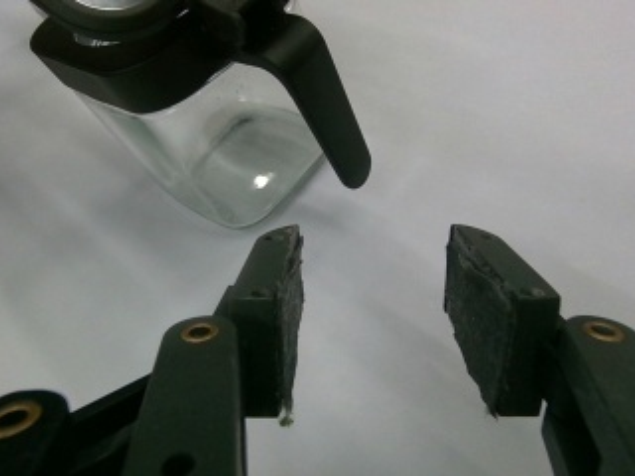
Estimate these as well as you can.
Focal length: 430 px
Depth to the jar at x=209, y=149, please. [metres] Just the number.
0.22
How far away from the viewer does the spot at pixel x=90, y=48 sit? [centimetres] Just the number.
13
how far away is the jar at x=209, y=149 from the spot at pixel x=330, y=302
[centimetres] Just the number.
11
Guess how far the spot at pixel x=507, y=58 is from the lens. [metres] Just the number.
0.20
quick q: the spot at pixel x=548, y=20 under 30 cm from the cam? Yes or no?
yes
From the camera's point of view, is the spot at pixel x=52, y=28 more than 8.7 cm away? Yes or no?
yes
